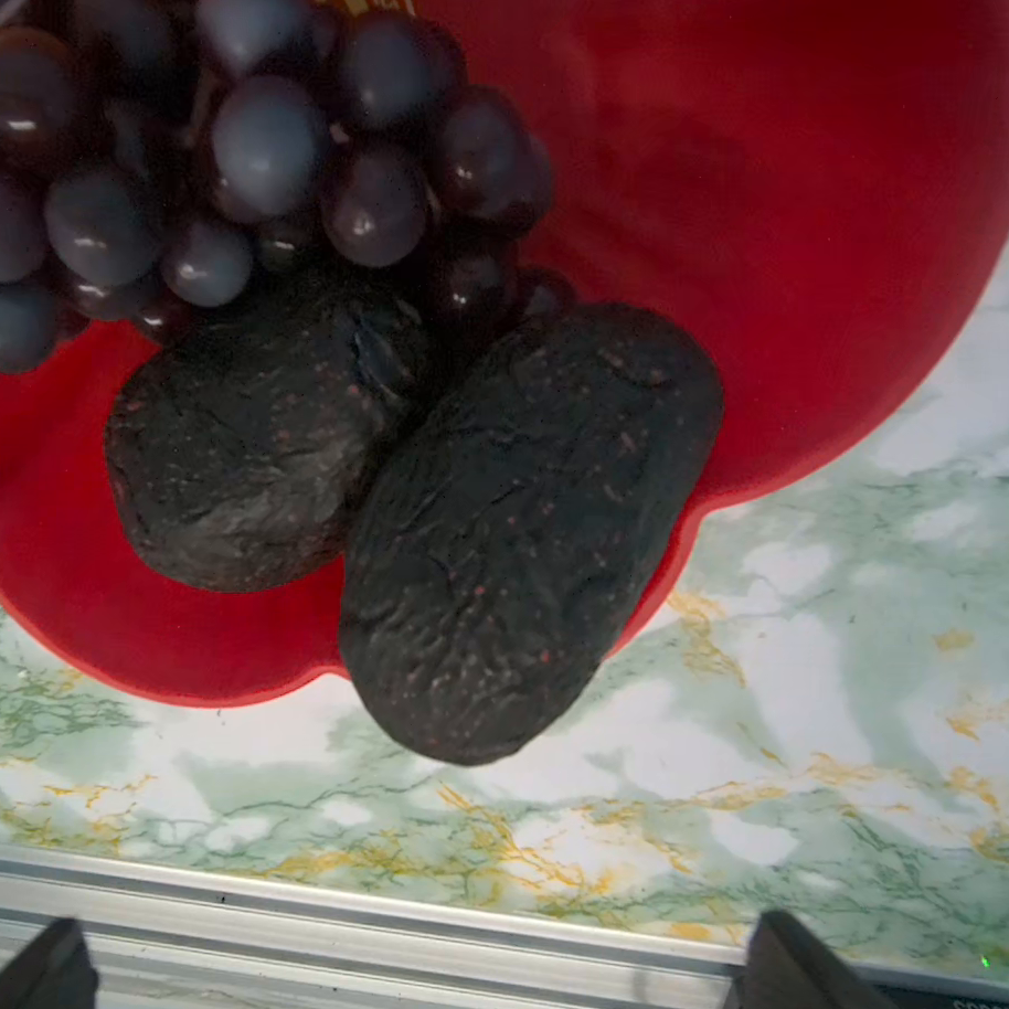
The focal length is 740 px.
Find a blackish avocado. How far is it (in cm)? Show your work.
Pixel: (522, 508)
Edge pixels: (398, 741), (632, 307)
Span in the image = √((632 - 398)² + (741 - 307)²) = 493 px
Real span ≈ 8.1 cm
Depth = focal length × real span / span in the image = 740 × 8.1 / 493 = 12.2 cm
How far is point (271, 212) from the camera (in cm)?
12.0
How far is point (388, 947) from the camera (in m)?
0.296
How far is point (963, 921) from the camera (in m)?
0.249
